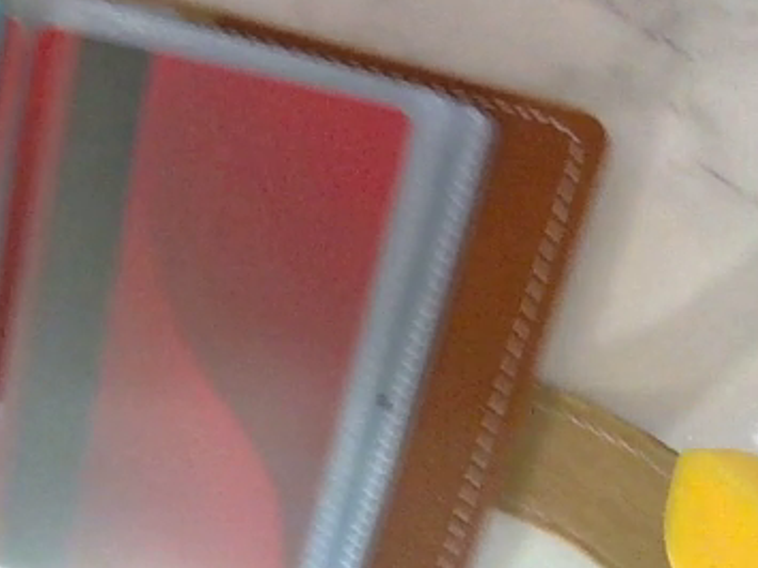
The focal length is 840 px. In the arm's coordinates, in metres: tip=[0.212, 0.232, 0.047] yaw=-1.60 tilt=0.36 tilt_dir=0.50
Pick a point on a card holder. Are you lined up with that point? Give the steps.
Card holder: pixel (233, 265)
Going straight down, the gripper lands at: (362, 382)
Offset right in the image ≈ -0.019 m
Offset up in the image ≈ 0.018 m
Image right, in the arm's axes = (cos(yaw), sin(yaw)) = (cos(-1.60), sin(-1.60)) = (-0.029, -1.000)
Image up, in the arm's axes = (-sin(yaw), cos(yaw)) = (1.000, -0.029)
Move = offset right · image right + offset up · image up = -0.019 · (-0.029, -1.000) + 0.018 · (1.000, -0.029) = (0.019, 0.018) m
Goal = tip + move = (0.212, 0.232) + (0.019, 0.018) = (0.231, 0.250) m
Distance to move = √(0.019² + 0.018²) = 0.026 m
Lined up (within 0.02 m)? 0.026 ≥ 0.02, so no
